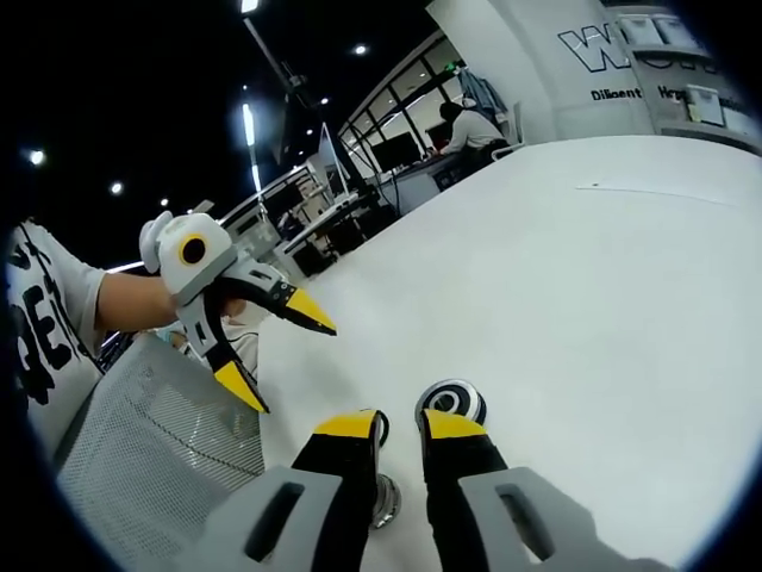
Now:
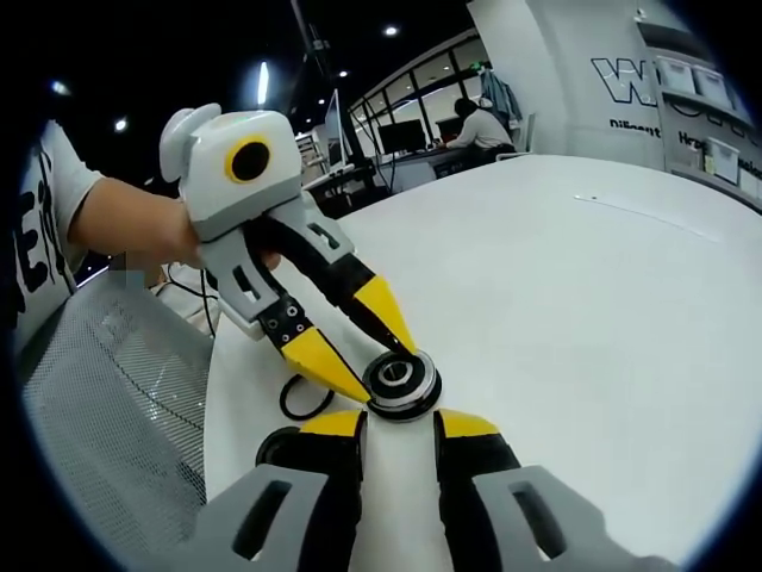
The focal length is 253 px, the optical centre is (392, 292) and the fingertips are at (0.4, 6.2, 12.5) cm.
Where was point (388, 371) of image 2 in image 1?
[437, 403]
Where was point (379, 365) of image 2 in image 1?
[427, 399]
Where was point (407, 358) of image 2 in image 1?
[450, 387]
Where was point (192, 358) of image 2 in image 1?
[228, 404]
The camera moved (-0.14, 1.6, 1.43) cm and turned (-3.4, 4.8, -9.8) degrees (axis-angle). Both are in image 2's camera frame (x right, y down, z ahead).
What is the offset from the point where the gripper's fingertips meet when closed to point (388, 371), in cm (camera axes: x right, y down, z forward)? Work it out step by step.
Match in image 1: (437, 403)
Lens distortion: too large to triangulate
Depth by eye ~ 13.3 cm
Right of the camera = (x - centre x) * depth / focal length = (388 - 392) * 13.3 / 253 = -0.2 cm
Down from the camera = (y - centre y) * depth / focal length = (371 - 292) * 13.3 / 253 = 4.2 cm
Offset = (right, down, depth) - fingertips = (-0.2, 4.2, 13.3) - (0.4, 6.2, 12.5) = (-0.6, -2.0, 0.8) cm
Between the fingers? no
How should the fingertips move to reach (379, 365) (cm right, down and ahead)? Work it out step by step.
Match in image 1: (427, 399)
Lens distortion: too large to triangulate
Depth by eye ~ 13.9 cm
Right of the camera = (x - centre x) * depth / focal length = (379 - 392) * 13.9 / 253 = -0.7 cm
Down from the camera = (y - centre y) * depth / focal length = (365 - 292) * 13.9 / 253 = 4.0 cm
Offset = (right, down, depth) - fingertips = (-0.7, 4.0, 13.9) - (0.4, 6.2, 12.5) = (-1.1, -2.2, 1.4) cm
Between the fingers? no
